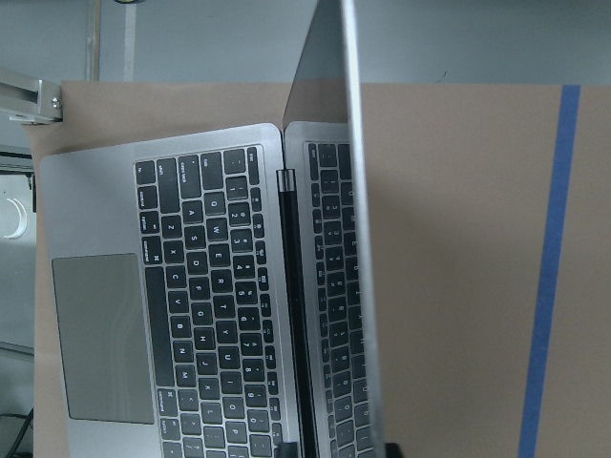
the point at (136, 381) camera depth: 35.7 centimetres
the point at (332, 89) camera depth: 14.9 centimetres
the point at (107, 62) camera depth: 134.3 centimetres
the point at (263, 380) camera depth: 32.6 centimetres
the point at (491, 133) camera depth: 28.4 centimetres
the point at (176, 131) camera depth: 33.4 centimetres
